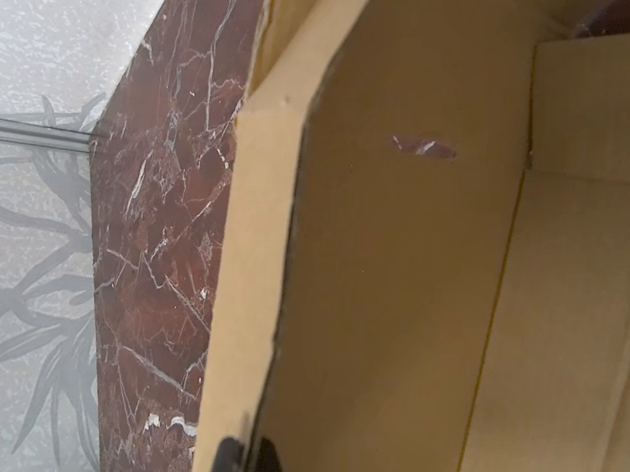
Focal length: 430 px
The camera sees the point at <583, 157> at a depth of 18.5 cm.
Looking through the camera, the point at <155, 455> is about 48.9 cm away.
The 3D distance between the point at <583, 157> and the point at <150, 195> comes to 46.5 cm.
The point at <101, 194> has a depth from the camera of 68.0 cm.
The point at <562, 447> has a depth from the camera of 18.4 cm.
